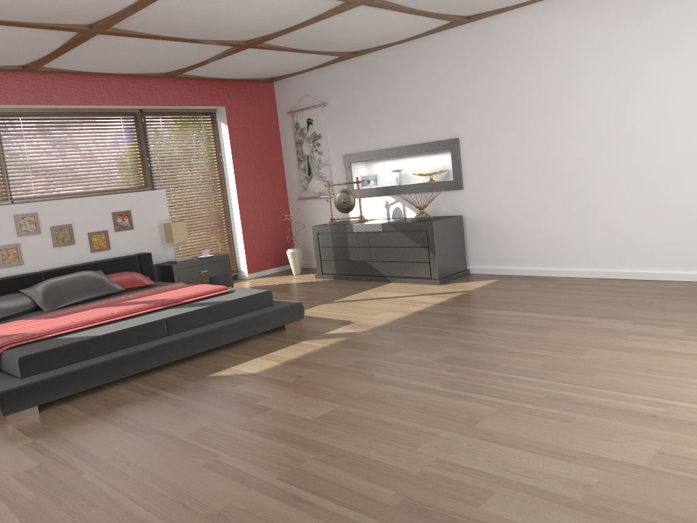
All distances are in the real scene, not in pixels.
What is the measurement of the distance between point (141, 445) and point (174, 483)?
479 mm

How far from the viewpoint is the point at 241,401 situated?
3.20 meters

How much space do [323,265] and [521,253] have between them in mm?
2229

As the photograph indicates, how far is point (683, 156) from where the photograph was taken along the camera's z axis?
465 cm

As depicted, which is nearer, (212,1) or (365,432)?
(365,432)

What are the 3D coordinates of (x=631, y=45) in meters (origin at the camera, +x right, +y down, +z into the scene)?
(2.23, -1.70, 4.76)

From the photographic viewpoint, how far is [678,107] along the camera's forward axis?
4608 mm

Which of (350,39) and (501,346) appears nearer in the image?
(501,346)

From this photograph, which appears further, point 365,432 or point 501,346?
point 501,346

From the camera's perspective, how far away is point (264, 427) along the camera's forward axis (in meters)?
2.82

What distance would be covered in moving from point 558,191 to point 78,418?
166 inches

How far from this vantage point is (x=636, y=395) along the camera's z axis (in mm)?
2699

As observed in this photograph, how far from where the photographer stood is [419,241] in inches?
230

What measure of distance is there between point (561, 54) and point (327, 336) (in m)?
3.15

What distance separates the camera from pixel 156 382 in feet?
12.1

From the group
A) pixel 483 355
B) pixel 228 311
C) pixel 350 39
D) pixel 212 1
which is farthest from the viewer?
pixel 350 39

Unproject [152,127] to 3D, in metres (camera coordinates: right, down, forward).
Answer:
(-2.19, -1.49, 6.73)

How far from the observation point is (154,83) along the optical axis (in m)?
6.55

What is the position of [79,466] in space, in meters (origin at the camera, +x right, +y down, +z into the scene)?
(-1.17, 0.89, 2.62)

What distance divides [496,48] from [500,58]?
0.11m

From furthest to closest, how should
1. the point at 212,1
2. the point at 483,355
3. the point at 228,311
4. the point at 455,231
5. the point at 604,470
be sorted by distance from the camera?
the point at 455,231, the point at 228,311, the point at 212,1, the point at 483,355, the point at 604,470

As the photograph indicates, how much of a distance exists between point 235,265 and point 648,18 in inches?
201

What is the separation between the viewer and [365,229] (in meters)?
6.30
